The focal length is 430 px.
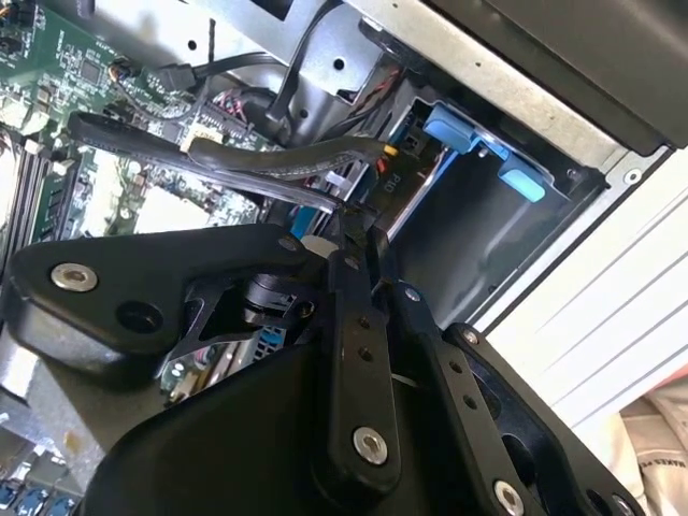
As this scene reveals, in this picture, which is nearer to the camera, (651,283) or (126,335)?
(126,335)

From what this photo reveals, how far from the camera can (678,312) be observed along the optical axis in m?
0.35

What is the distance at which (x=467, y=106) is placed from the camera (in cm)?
14.3

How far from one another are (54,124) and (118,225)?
8.0 centimetres

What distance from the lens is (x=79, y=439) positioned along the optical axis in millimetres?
61

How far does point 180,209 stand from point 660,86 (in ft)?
0.92

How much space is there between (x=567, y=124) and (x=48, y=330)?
13.7 centimetres

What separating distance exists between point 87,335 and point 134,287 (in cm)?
1.3

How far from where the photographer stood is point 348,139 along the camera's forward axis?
5.84 inches

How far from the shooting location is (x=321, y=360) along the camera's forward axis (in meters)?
0.08

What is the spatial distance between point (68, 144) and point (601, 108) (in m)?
0.32

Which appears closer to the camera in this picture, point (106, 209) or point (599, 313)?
point (106, 209)

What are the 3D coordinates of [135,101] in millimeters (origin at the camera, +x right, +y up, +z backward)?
(-136, 103, -278)

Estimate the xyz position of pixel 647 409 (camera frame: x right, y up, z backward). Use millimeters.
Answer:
(409, -204, -565)

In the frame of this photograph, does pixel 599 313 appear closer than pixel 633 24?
No

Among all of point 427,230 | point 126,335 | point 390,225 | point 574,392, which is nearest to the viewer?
point 126,335

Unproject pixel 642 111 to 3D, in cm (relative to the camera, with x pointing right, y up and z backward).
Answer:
(8.6, 4.2, -12.1)

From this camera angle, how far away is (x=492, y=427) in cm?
7.7

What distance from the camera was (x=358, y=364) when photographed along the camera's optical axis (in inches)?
3.12

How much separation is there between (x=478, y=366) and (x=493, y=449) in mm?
36

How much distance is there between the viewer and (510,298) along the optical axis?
0.527 feet

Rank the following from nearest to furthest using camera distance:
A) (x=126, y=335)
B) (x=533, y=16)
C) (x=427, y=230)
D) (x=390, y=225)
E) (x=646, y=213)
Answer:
(x=126, y=335)
(x=533, y=16)
(x=390, y=225)
(x=427, y=230)
(x=646, y=213)

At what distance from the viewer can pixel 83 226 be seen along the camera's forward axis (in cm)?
32.8
